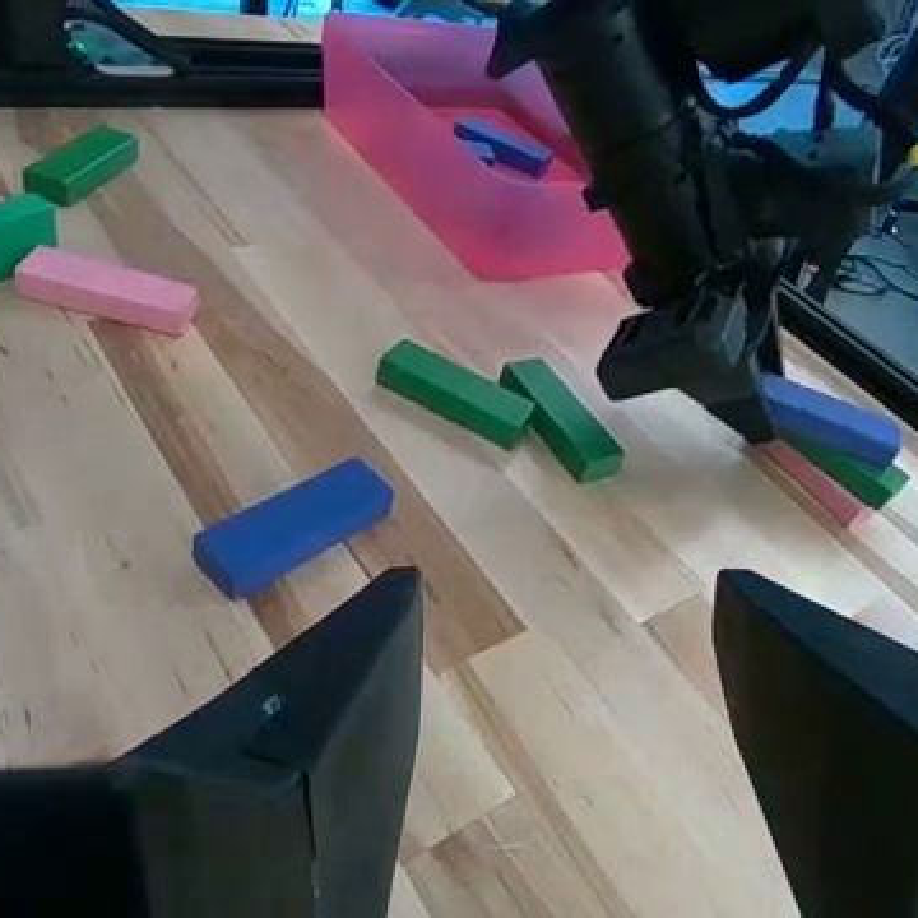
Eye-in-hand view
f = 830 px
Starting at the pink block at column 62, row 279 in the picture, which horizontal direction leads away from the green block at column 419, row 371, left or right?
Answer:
left
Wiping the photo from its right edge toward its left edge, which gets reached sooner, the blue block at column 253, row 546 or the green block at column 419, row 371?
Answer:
the green block
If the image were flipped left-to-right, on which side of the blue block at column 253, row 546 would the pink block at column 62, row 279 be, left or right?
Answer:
right
